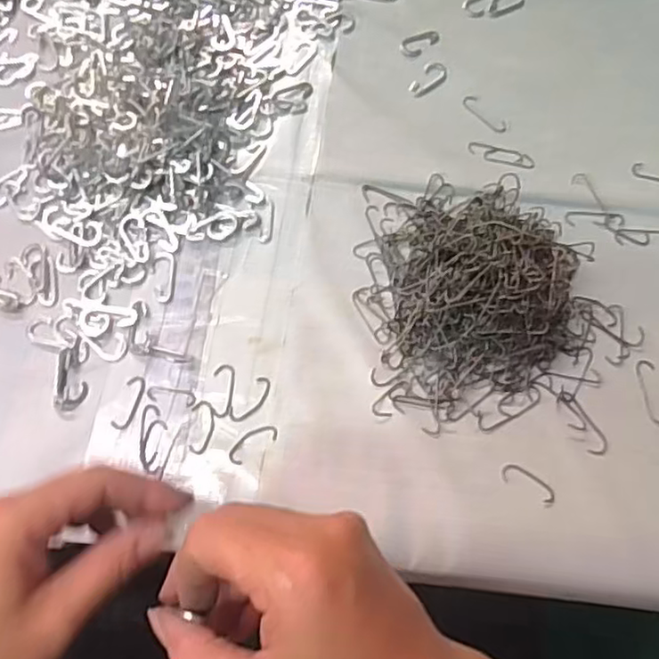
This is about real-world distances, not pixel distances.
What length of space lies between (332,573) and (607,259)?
325 millimetres

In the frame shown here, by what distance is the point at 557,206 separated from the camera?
1.486ft

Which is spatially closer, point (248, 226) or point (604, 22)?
point (248, 226)

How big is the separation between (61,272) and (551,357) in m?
0.337

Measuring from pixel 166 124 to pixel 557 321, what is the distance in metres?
0.306

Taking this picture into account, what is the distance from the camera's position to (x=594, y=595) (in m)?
0.372

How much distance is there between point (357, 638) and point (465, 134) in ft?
1.227

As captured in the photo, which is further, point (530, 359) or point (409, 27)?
point (409, 27)

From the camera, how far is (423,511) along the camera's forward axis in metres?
0.390

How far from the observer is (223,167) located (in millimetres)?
463

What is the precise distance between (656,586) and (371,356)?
215 mm

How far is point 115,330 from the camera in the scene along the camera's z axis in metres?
0.427

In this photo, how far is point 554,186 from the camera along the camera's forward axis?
0.456 meters

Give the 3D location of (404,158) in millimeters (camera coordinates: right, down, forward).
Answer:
(57, -129, 467)

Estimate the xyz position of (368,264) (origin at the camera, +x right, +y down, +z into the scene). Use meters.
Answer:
(0.027, -0.045, 0.439)

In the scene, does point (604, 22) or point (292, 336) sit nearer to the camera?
point (292, 336)

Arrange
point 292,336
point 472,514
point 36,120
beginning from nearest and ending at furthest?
point 472,514
point 292,336
point 36,120

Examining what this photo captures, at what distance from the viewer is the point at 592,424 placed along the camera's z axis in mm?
403

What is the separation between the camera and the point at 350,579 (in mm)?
218

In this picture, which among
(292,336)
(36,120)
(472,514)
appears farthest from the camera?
(36,120)

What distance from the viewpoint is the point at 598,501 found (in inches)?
15.22

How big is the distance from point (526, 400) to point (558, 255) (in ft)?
0.317

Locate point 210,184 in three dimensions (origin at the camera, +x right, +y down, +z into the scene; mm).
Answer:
(-85, -105, 456)
